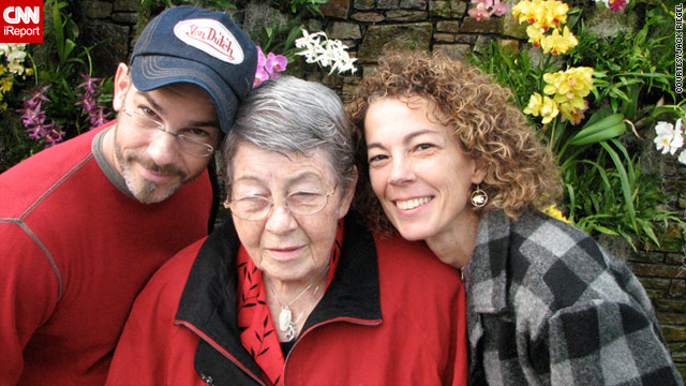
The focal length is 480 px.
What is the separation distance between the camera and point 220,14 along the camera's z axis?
1.55 meters

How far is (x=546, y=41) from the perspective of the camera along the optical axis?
2578 millimetres

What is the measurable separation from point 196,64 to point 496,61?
2.32 m

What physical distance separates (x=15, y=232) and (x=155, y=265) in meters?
0.52

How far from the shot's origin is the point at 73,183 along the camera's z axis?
5.11ft

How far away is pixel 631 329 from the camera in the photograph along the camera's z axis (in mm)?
1312

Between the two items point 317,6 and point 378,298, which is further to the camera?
point 317,6

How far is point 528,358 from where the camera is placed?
143 centimetres

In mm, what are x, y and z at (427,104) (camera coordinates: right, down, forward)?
(279, -293, 1579)

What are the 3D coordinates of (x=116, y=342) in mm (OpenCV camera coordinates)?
(-821, 542, 1729)

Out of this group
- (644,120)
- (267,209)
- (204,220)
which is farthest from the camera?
(644,120)

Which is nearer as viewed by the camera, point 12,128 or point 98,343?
point 98,343

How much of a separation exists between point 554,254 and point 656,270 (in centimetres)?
250

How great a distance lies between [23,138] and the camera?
3254 mm

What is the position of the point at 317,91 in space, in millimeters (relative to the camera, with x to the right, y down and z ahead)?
(-83, -333, 1567)

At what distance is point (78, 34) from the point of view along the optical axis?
143 inches

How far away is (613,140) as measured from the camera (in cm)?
291

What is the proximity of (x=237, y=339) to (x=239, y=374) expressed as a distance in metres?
0.11

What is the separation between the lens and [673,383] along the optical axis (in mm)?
1287

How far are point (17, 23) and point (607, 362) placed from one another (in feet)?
12.9

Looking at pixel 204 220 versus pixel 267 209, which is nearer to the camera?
pixel 267 209

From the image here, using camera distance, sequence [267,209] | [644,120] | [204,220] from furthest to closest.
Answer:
1. [644,120]
2. [204,220]
3. [267,209]

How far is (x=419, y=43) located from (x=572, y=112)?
4.31 feet
